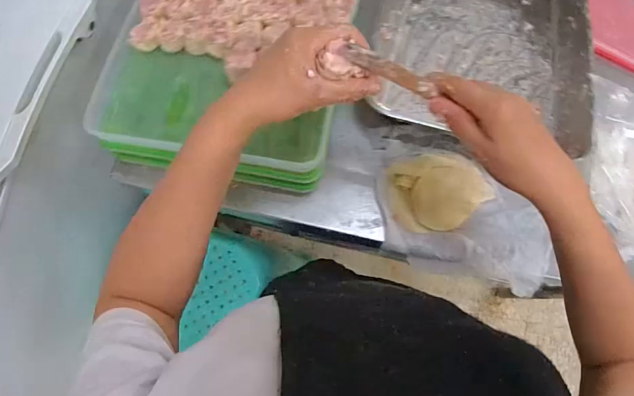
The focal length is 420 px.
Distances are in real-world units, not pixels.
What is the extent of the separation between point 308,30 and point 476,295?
124.2 cm

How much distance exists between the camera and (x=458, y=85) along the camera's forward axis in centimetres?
31.7

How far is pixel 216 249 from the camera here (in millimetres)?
775

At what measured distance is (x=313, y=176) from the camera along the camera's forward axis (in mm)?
467

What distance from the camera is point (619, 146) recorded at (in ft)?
1.520

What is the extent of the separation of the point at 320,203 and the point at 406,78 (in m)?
0.264

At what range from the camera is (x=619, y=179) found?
457mm

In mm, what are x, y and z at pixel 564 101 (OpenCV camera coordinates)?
(378, -153, 547)

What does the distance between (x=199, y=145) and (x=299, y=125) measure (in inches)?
7.14

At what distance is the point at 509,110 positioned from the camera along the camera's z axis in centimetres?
29.1

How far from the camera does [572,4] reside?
565mm

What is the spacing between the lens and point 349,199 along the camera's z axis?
1.811 feet

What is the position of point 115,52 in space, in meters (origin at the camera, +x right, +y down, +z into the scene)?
(-0.266, -0.190, 0.475)

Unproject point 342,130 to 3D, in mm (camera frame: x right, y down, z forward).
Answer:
(35, -94, 575)

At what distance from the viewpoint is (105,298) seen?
320mm

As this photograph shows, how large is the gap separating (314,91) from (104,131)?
1.042ft
